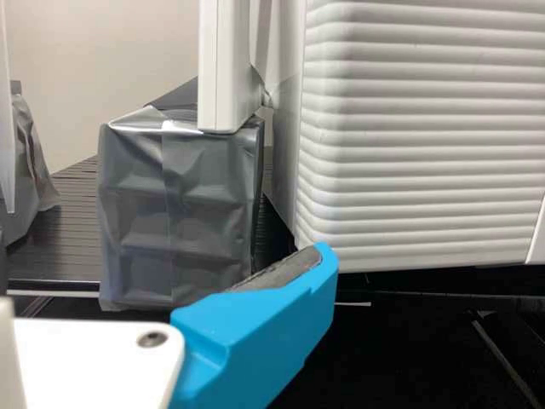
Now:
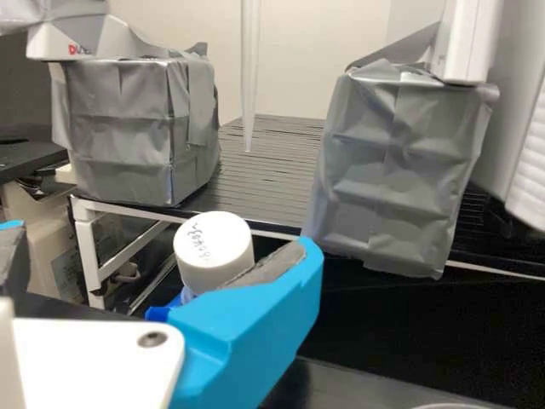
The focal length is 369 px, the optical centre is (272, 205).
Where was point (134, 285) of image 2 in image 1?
out of view
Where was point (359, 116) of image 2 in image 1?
[129, 166]
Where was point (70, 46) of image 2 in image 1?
out of view
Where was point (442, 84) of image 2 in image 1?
[201, 132]
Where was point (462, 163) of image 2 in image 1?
[239, 207]
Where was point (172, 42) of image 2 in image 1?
[23, 73]
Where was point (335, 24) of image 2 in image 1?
[196, 54]
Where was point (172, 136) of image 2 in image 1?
out of view
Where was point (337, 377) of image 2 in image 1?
out of view
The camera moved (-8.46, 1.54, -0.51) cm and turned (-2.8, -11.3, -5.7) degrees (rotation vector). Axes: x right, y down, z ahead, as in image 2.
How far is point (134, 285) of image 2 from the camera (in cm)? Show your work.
Match in image 1: out of view, so can't triangulate
Depth ≈ 44.7 cm
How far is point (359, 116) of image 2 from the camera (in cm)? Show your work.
Match in image 1: (129, 166)
Lens distortion: small
Without the rotation = (129, 166) rotated by (2.8, 11.3, 5.7) degrees = (212, 140)
Disparity in x = 212 - 359 = -147 px
Pixels from centre = 212 - 272 = -60 px
Depth = (focal length * move right - pixels from centre * move ahead) / disparity = (369 * (-8.46) - (-60) * (-0.51)) / (-147) = (-3121.74 - 30.6) / (-147) = -3152.34 / (-147) = 21.4 cm
